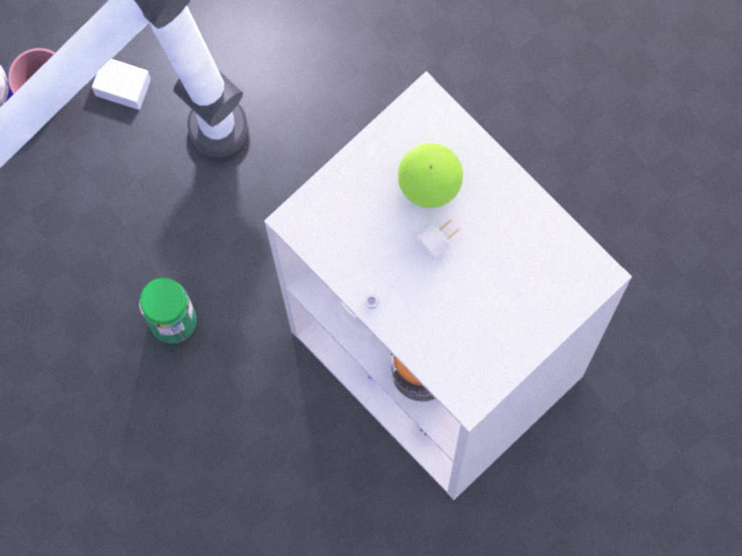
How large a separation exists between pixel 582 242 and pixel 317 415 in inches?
28.07

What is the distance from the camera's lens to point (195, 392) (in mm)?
3038

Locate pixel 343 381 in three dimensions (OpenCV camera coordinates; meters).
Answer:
(-0.035, 0.135, 3.026)

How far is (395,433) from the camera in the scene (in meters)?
3.011

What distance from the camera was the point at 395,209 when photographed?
242.4 centimetres

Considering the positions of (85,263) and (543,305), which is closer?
(543,305)

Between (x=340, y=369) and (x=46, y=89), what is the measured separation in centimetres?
70.0

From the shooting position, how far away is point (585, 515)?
3000mm

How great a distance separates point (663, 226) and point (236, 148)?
574mm

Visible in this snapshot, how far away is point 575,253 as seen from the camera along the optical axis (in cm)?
241.2

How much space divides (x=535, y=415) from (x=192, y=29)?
27.08 inches

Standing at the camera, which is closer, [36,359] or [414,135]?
[414,135]

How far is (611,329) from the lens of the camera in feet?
10.003

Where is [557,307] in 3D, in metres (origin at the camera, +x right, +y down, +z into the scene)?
(0.192, 0.030, 2.401)

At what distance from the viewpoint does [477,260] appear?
241.2 centimetres

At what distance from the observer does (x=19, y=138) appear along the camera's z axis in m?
2.514

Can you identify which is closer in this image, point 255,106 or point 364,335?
point 364,335

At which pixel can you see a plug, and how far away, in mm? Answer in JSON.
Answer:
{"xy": [435, 240], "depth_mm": 2391}

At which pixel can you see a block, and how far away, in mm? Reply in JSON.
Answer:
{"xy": [122, 84], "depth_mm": 3079}
